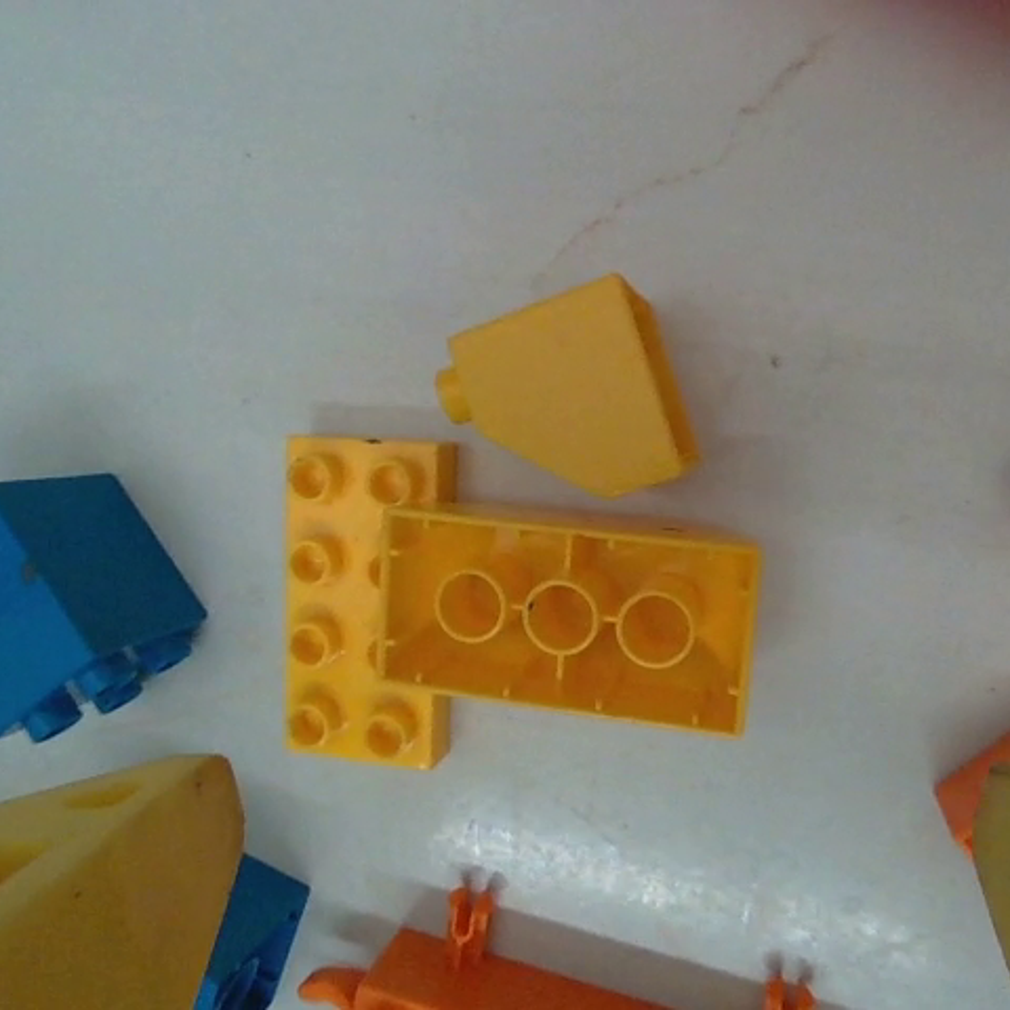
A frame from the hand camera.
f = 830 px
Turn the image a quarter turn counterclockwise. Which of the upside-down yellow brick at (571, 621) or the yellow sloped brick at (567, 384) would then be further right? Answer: the upside-down yellow brick
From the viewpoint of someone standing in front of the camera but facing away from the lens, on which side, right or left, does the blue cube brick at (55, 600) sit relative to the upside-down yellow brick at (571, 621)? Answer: left
